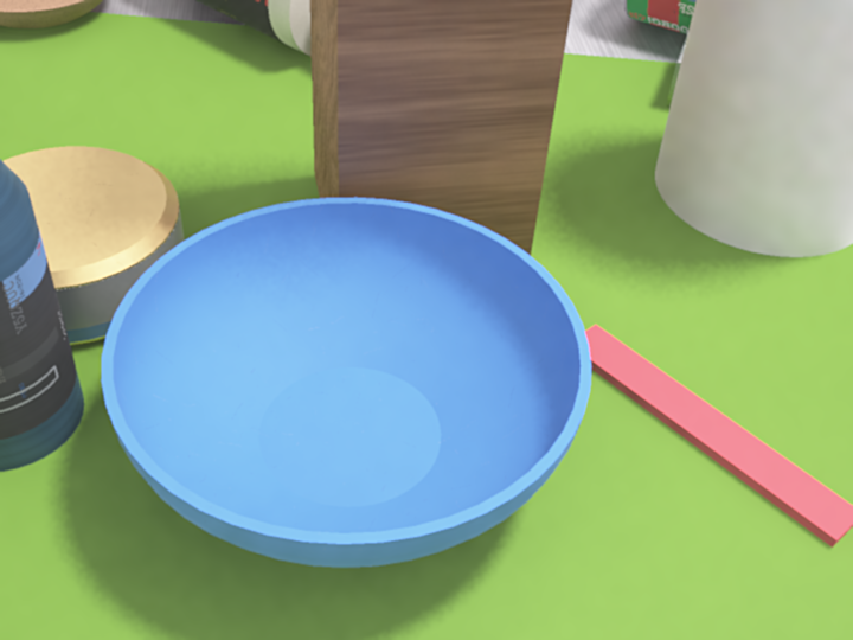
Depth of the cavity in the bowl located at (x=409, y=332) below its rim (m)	0.044
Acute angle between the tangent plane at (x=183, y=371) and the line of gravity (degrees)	50
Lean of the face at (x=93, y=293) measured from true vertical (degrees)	0
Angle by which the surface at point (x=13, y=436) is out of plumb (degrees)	1
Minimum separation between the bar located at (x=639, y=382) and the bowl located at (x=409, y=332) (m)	0.032
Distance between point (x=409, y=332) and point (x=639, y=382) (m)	0.085
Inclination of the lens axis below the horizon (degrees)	43
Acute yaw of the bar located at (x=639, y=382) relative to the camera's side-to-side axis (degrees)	48
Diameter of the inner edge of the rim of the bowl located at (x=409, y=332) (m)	0.141
